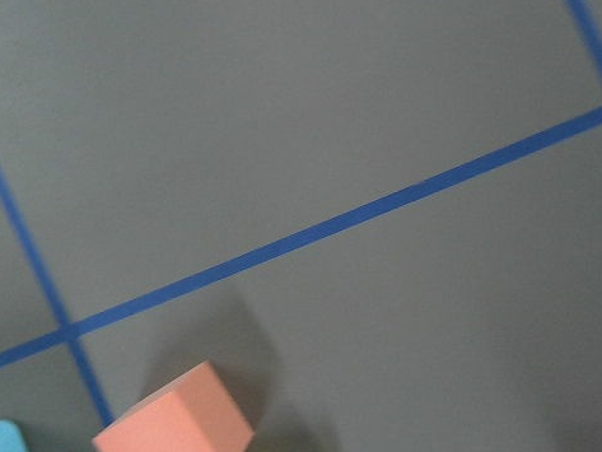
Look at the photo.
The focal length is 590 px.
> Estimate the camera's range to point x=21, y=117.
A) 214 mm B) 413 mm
B
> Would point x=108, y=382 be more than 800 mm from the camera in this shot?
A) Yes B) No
B
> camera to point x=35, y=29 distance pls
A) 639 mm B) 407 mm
B
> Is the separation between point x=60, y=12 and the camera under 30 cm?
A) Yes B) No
B
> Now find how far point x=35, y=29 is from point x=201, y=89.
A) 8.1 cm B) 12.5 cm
B
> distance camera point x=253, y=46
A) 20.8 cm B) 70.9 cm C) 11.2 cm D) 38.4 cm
D
